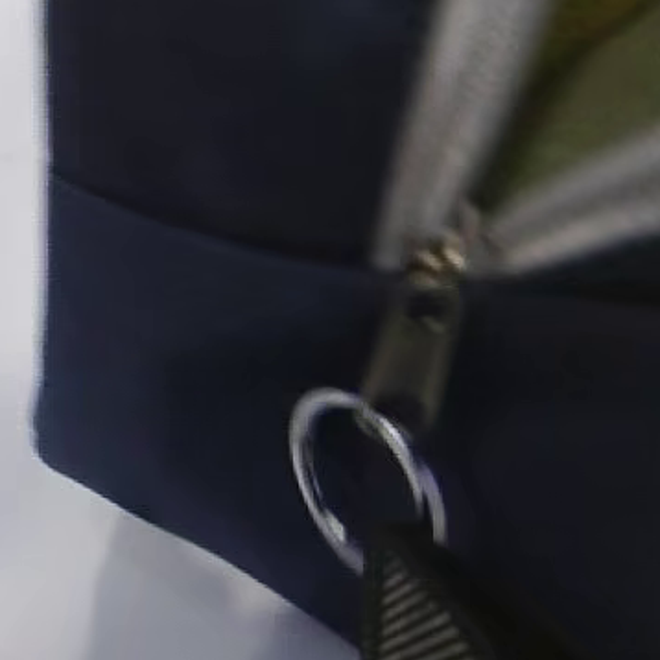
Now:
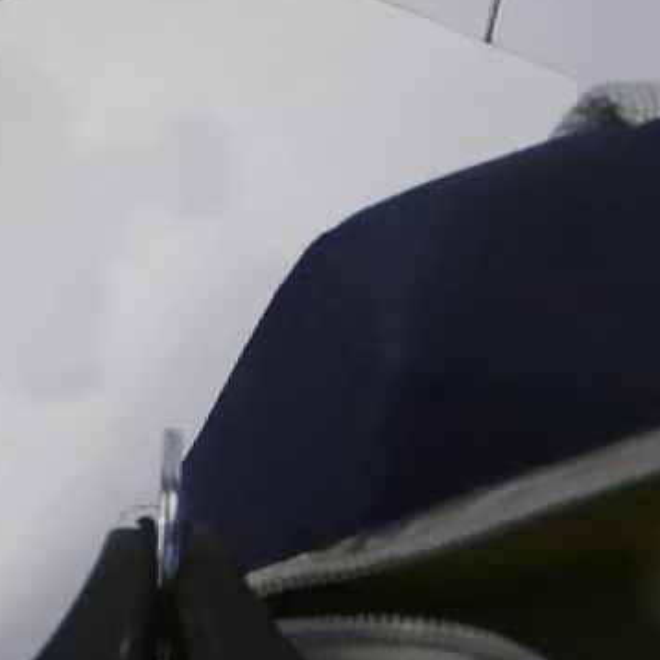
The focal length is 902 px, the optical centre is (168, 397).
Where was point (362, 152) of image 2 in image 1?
out of view
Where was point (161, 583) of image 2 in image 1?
on the gripper
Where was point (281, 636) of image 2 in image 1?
on the gripper
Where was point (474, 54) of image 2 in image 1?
out of view
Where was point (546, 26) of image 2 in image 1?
out of view
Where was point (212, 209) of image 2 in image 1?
out of view
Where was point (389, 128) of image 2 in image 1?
out of view
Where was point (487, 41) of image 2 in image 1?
out of view
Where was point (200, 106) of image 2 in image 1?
out of view
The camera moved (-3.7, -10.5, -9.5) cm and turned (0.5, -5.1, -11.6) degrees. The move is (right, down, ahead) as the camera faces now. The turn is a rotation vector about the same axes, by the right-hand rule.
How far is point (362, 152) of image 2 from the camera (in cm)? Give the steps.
Match in image 1: out of view, so can't triangulate
Depth by eye ≈ 54.7 cm
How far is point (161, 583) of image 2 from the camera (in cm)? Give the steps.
Match in image 1: it moves with the camera, so can't triangulate
Depth by eye ≈ 10.5 cm
